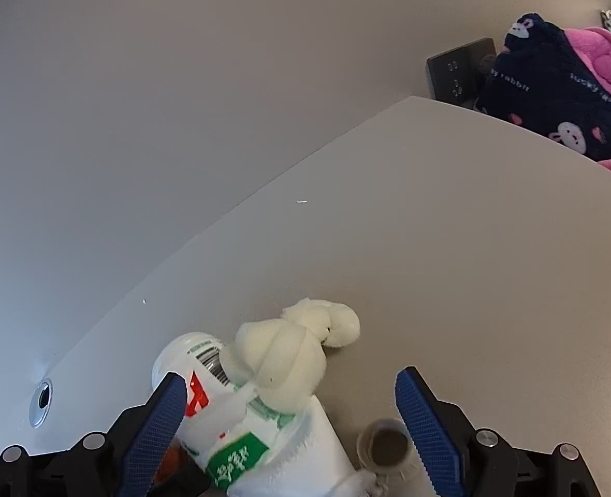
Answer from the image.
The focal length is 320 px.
(1) Find which of the surface at [271, 169] and the surface at [536, 304] lies farther from the camera.
Solution: The surface at [271, 169].
(2) Find which of the surface at [105, 123] and the surface at [141, 176] lies farther from the camera.
Solution: The surface at [141, 176].
(3) Find which of the surface at [513, 427] and the surface at [221, 242] lies farther from the camera.
Solution: The surface at [221, 242].
(4) If I'm looking through this camera, how far away is the surface at [159, 317] (millimeters)?
Solution: Approx. 248 mm.
(5) Please compute the straight-line distance between the surface at [536, 304] and the surface at [221, 242]. Use millimeters.
Solution: Approx. 252 mm.
(6) Length of the straight line joining the surface at [159, 317] and the surface at [271, 169] (millimeters)?
Solution: Approx. 178 mm.
